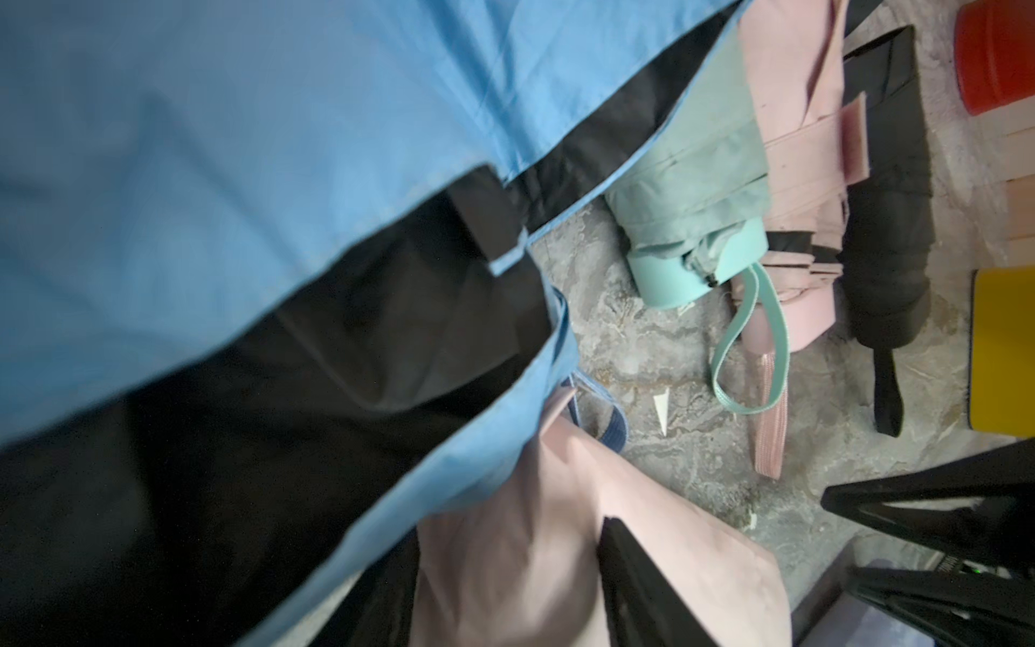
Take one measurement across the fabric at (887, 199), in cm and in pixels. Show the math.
Actual size ≈ 22.6 cm
Edge pixels: (882, 432), (892, 31)
Size in the image = √((892 − 882)² + (432 − 31)²) = 401 px
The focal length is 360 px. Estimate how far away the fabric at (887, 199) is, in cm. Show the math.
Depth = focal length × actual size ÷ size in the image = 360 × 22.6 ÷ 401 = 20.3 cm
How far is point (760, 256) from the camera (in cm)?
14.1
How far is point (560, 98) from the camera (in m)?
0.09
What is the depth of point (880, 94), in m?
0.17
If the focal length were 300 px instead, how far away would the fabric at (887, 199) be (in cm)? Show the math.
Depth = focal length × actual size ÷ size in the image = 300 × 22.6 ÷ 401 = 16.9 cm
